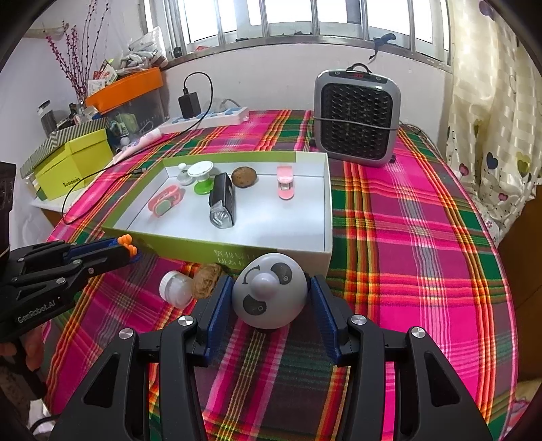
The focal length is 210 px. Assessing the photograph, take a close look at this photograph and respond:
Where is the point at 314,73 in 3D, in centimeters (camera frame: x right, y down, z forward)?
(12.4, -42.6, 45.0)

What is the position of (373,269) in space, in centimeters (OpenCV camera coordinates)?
(8.8, 3.6, 16.0)

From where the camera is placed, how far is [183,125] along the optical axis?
18.00 inches

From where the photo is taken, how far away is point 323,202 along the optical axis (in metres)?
0.221

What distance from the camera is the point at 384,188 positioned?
232 mm

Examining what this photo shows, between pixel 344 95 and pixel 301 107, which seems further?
pixel 301 107

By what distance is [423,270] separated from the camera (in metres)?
0.150

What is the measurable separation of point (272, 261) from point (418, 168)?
1.004 feet

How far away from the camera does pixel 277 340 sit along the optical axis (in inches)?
5.17

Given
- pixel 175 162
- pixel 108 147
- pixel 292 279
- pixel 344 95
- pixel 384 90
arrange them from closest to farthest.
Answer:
pixel 292 279 < pixel 384 90 < pixel 344 95 < pixel 175 162 < pixel 108 147

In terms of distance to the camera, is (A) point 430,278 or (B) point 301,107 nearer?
(A) point 430,278

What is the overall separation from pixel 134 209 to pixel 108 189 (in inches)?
5.68

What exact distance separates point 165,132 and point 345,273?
555 millimetres

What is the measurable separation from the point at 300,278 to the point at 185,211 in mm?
176

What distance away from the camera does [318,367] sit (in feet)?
0.374

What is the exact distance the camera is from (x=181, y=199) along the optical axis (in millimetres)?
251

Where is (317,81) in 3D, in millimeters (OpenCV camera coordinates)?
(63, -192, 221)

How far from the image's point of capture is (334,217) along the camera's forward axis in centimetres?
20.6

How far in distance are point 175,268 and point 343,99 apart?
0.889 ft

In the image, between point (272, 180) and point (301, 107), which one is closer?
point (272, 180)

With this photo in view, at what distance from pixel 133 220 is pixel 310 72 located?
1.818 ft

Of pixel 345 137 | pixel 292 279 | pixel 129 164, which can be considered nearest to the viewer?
pixel 292 279

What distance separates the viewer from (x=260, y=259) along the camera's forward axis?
0.118 meters
